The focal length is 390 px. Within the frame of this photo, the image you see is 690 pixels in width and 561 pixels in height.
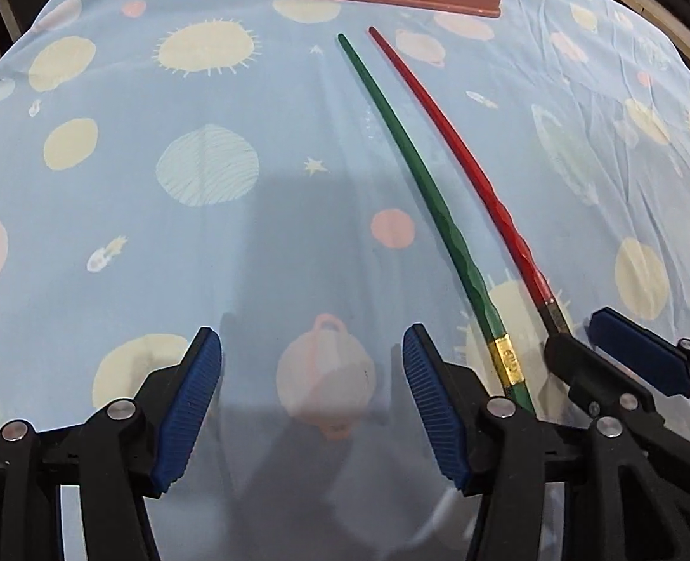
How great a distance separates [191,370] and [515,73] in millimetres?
262

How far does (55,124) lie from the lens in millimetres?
161

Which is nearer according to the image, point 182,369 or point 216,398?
point 182,369

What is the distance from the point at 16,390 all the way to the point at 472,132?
24.8cm

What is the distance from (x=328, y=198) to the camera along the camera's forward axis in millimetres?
165

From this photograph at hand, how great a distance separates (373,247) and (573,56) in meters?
0.272

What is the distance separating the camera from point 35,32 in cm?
18.8

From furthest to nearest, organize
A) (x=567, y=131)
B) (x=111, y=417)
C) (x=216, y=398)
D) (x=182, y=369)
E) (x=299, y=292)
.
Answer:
1. (x=567, y=131)
2. (x=299, y=292)
3. (x=216, y=398)
4. (x=182, y=369)
5. (x=111, y=417)

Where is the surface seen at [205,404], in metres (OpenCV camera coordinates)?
(-0.040, 0.037, 0.105)

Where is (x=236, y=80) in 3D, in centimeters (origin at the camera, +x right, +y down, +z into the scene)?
(-5.9, -10.9, 18.8)

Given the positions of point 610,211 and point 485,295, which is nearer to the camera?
point 485,295

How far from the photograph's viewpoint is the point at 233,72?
191 millimetres

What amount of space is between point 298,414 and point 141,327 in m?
0.066

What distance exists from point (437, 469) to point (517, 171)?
148 mm

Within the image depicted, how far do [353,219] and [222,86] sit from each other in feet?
0.352

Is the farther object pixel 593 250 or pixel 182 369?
pixel 593 250

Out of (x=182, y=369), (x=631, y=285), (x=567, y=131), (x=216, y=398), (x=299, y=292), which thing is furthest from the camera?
(x=567, y=131)

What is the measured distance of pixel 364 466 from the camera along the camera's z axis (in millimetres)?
124

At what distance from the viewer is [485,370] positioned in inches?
5.62

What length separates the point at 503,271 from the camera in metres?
0.161

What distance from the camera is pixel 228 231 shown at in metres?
0.153

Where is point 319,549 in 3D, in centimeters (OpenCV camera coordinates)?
(-0.6, 9.2, 10.9)

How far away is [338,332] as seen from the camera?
142 mm
